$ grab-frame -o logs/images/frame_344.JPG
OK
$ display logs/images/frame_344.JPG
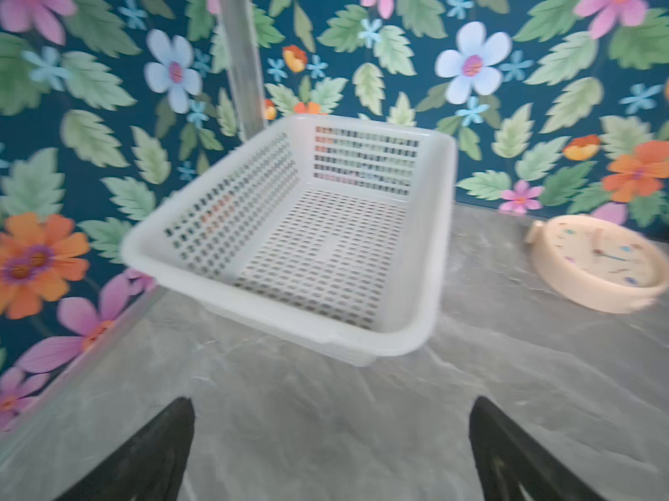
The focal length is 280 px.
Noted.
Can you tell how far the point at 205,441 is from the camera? 228 millimetres
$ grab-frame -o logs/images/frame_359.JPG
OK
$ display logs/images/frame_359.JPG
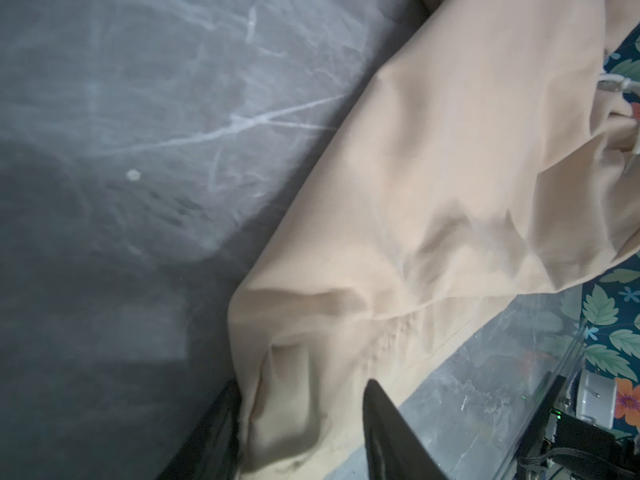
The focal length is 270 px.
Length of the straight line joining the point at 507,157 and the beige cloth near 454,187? 64 millimetres
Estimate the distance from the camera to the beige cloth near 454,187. 151 millimetres
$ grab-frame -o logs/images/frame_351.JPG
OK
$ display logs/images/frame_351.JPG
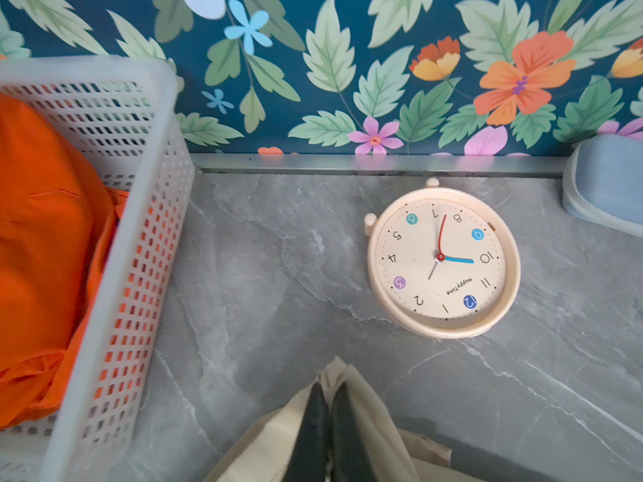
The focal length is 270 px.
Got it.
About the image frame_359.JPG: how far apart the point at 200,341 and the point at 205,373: 10 millimetres
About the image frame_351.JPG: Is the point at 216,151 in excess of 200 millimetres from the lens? yes
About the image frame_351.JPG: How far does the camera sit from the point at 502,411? 214 millimetres
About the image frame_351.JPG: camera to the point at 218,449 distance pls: 233 millimetres
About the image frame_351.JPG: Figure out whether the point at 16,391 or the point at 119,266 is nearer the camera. the point at 119,266
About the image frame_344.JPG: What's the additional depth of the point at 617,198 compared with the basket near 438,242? 188 millimetres
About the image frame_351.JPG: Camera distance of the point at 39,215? 254 millimetres
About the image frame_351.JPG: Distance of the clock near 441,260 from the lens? 228 millimetres
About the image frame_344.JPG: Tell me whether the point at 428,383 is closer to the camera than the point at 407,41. yes
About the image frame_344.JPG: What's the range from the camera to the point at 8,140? 247 millimetres
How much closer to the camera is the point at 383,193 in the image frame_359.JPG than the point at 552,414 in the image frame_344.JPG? 122 millimetres
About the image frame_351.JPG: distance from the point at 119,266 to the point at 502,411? 306 millimetres
